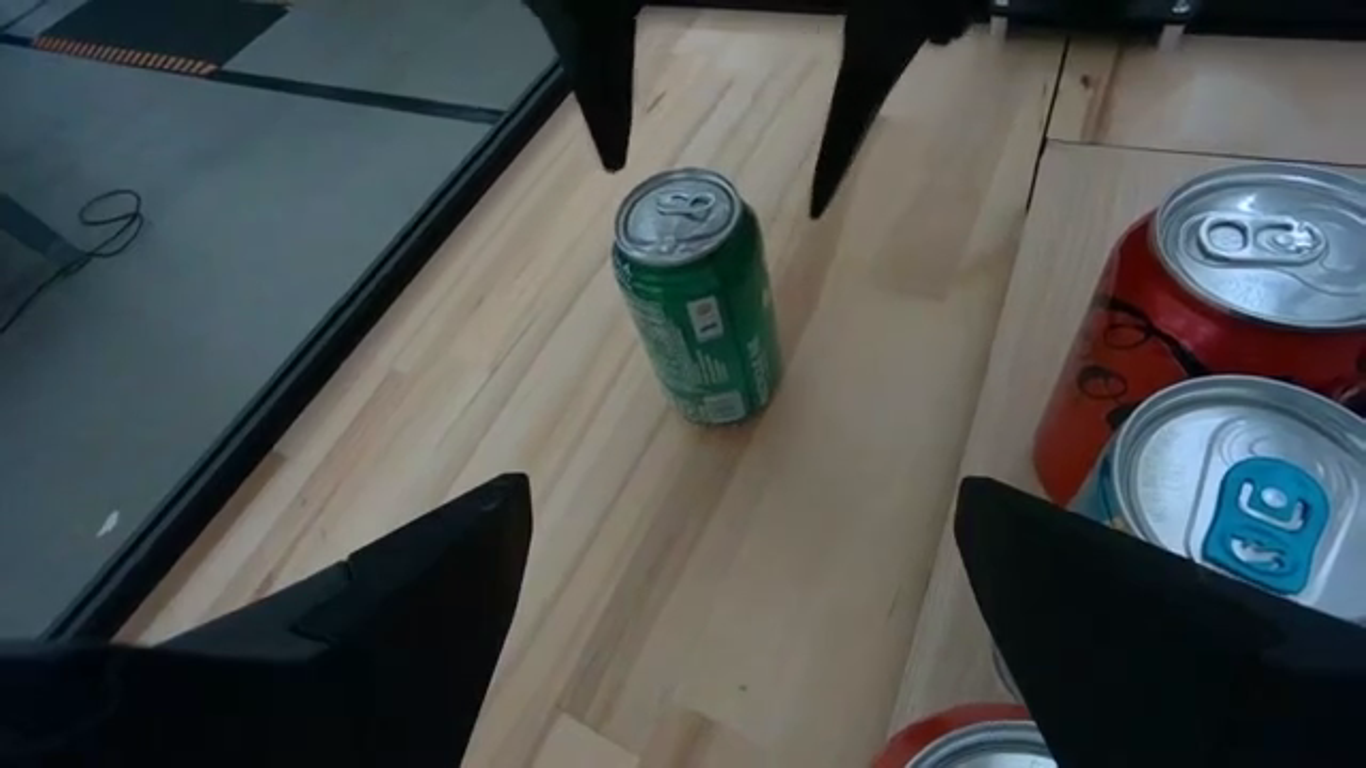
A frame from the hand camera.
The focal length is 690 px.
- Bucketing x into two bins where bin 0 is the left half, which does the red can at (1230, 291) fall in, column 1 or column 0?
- column 1
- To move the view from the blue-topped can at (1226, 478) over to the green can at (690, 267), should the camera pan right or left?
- left
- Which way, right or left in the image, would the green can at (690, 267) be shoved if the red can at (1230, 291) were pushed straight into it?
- left
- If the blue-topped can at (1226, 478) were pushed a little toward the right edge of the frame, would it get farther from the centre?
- yes
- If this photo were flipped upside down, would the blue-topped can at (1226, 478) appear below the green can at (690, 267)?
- no
